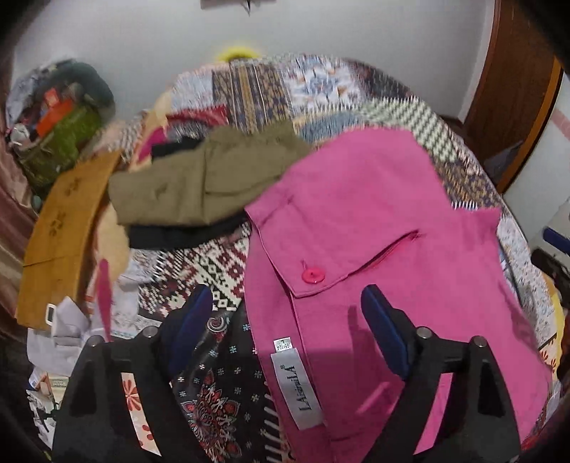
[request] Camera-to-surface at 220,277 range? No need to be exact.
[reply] Around 23 cm
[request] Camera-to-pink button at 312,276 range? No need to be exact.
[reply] Around 16 cm
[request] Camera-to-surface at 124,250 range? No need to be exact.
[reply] Around 25 cm
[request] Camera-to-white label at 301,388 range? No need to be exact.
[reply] Around 11 cm
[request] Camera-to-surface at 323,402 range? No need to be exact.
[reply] Around 10 cm
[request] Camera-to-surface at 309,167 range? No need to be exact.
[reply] Around 25 cm
